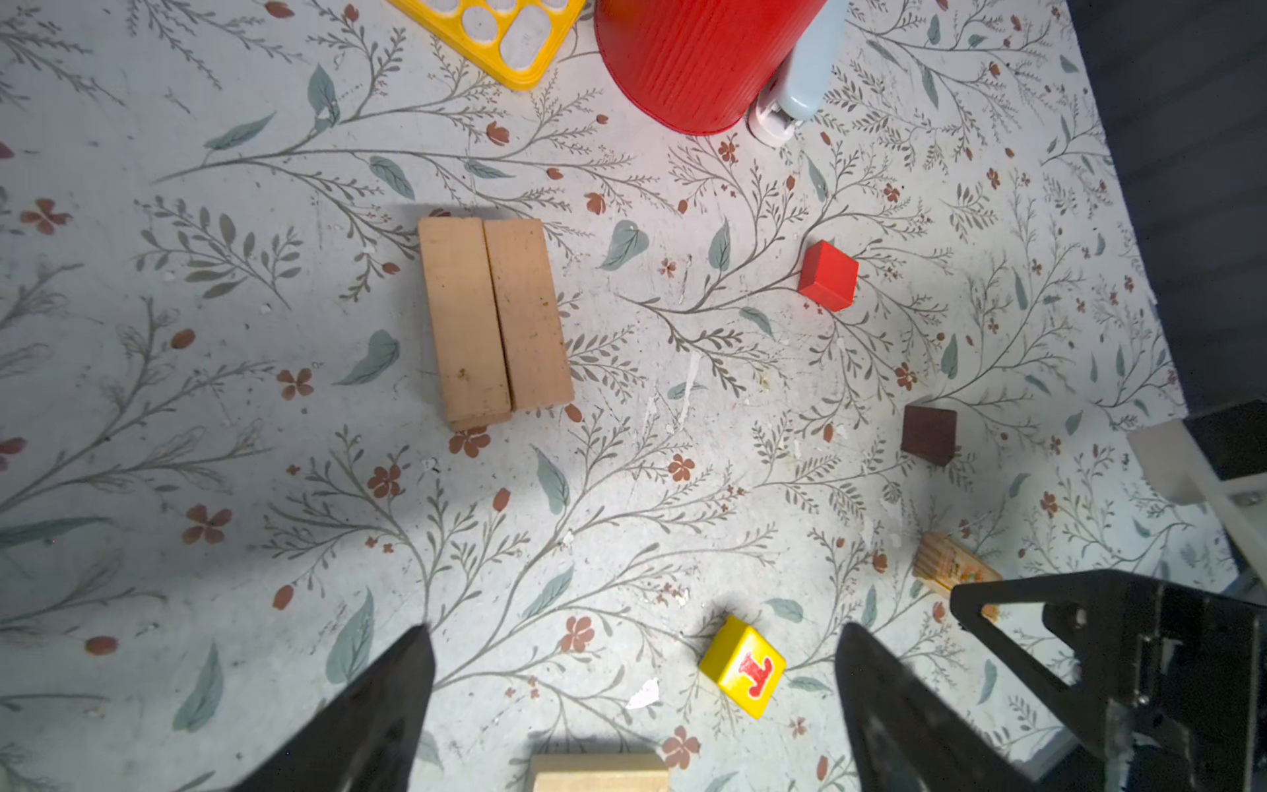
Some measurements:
If you reflected this image in a mirror held along its bottom edge, would the reflection show the yellow cube @ (741, 664) to the right or left of the wooden block @ (534, 348)? Return JSON.
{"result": "right"}
If the robot exchanged the positions of the yellow cube @ (741, 664) and the wooden block @ (534, 348), would the yellow cube @ (741, 664) appear on the right or left of the wooden block @ (534, 348)? Return JSON.
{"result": "left"}
